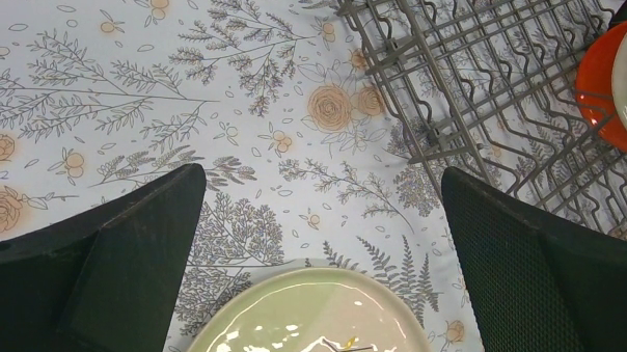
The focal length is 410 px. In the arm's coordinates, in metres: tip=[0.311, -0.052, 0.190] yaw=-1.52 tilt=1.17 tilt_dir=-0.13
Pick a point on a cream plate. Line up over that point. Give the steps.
Cream plate: at (309, 319)
Where the gripper would land: (234, 203)
Gap right in the picture ≈ 0.059 m
Gap up in the picture ≈ -0.082 m
Picture right, in the arm's axes = (cos(yaw), sin(yaw)) = (cos(-1.52), sin(-1.52)) = (0.051, -0.999)
Picture up, in the arm's axes = (-sin(yaw), cos(yaw)) = (0.999, 0.051)
Move = gap right · picture right + gap up · picture up = 0.059 · (0.051, -0.999) + (-0.082) · (0.999, 0.051) = (-0.079, -0.063) m
New position = tip + move = (0.311, -0.052) + (-0.079, -0.063) = (0.232, -0.115) m
Distance to move = √((-0.079)² + (-0.063)²) = 0.101 m
Lined up already (within 0.02 m)? 0.101 ≥ 0.02, so no
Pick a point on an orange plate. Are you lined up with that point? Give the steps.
Orange plate: at (594, 97)
Where the gripper would land: (234, 203)
Gap right in the picture ≈ 0.373 m
Gap up in the picture ≈ 0.123 m
Picture right, in the arm's axes = (cos(yaw), sin(yaw)) = (cos(-1.52), sin(-1.52)) = (0.051, -0.999)
Picture up, in the arm's axes = (-sin(yaw), cos(yaw)) = (0.999, 0.051)
Move = gap right · picture right + gap up · picture up = 0.373 · (0.051, -0.999) + 0.123 · (0.999, 0.051) = (0.142, -0.366) m
New position = tip + move = (0.311, -0.052) + (0.142, -0.366) = (0.453, -0.418) m
Distance to move = √(0.142² + (-0.366)²) = 0.393 m
Lined up (within 0.02 m)? 0.393 ≥ 0.02, so no
